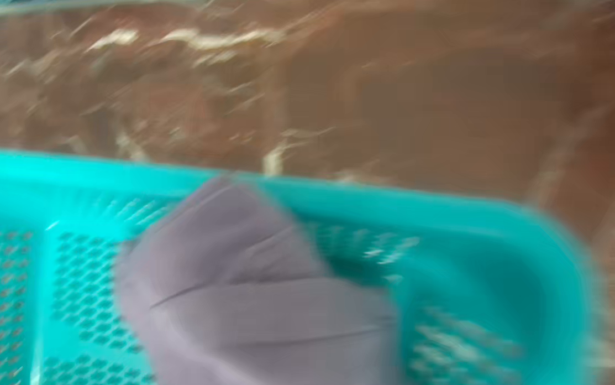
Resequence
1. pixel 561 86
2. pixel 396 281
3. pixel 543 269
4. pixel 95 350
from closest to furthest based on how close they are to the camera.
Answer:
pixel 543 269 < pixel 396 281 < pixel 95 350 < pixel 561 86

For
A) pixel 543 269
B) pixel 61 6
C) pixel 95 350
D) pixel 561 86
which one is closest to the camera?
pixel 543 269

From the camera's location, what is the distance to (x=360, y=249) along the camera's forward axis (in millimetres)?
216

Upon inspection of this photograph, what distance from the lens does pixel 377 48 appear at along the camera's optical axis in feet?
1.131

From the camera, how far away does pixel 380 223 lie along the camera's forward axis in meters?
0.173

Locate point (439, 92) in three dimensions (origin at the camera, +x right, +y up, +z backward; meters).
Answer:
(0.096, 0.071, -0.330)

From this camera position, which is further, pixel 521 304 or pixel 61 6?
pixel 61 6

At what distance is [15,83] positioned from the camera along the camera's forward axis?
362 mm

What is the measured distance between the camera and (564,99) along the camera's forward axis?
323 mm

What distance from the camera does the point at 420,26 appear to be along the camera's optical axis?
347 mm

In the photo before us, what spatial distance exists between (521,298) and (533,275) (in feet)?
0.049

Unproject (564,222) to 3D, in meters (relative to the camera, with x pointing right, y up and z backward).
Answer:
(0.165, -0.021, -0.300)

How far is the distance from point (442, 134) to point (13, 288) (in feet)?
1.195

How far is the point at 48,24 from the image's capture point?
0.379 meters

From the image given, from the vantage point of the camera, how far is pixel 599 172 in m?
0.308

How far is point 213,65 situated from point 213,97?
3.1 cm

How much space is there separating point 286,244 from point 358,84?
0.654ft

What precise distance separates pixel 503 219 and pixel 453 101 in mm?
180

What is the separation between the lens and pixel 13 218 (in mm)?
253

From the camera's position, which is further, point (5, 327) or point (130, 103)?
point (130, 103)

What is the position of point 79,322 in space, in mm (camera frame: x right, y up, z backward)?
(-191, -103, -274)

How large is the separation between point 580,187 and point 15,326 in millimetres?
437
